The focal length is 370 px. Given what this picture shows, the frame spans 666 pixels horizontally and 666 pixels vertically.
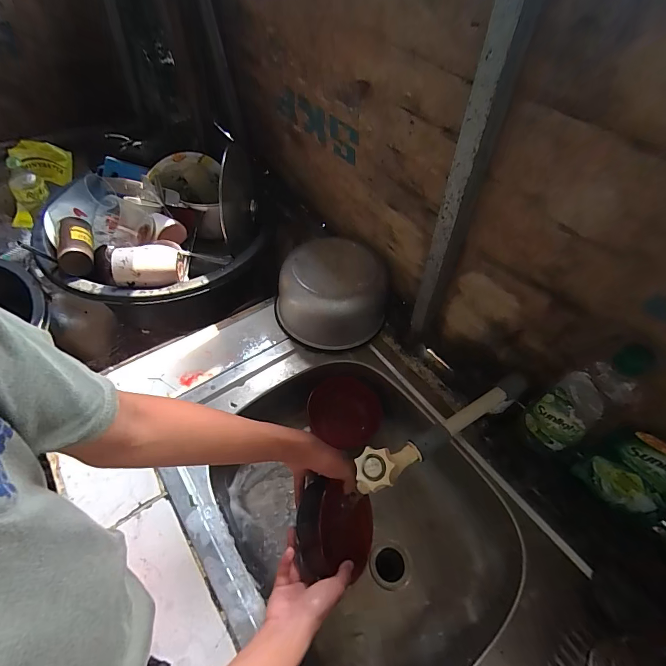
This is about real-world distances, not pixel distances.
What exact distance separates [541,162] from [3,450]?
53.1 cm

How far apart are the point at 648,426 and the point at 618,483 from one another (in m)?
0.147

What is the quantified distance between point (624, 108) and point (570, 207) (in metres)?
0.102

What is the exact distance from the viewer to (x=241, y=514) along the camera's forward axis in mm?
627

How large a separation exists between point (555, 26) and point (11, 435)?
0.536 metres

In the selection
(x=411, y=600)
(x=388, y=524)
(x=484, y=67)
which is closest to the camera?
(x=484, y=67)

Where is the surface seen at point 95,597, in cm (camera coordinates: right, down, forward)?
(-15.8, 17.6, 24.4)

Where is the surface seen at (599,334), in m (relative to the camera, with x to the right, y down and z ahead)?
(0.335, 0.002, 0.471)

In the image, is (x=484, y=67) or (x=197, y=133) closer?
(x=484, y=67)

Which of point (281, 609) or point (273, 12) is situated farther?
point (273, 12)

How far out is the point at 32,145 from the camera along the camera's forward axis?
106.4cm

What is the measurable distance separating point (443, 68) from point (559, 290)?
31.4cm

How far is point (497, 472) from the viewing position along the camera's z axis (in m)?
0.611

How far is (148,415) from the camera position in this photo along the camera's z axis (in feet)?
1.152

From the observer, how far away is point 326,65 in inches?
24.79

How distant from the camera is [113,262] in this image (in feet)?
2.299

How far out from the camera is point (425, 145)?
525mm

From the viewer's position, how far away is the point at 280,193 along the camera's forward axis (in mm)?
1045

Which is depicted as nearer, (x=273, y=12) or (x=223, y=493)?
(x=223, y=493)

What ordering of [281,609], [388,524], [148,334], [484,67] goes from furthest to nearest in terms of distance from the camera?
1. [148,334]
2. [388,524]
3. [281,609]
4. [484,67]

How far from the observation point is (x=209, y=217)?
0.898m

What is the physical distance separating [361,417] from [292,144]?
2.157ft

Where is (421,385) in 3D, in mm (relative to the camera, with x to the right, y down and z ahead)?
(169, 99, 711)
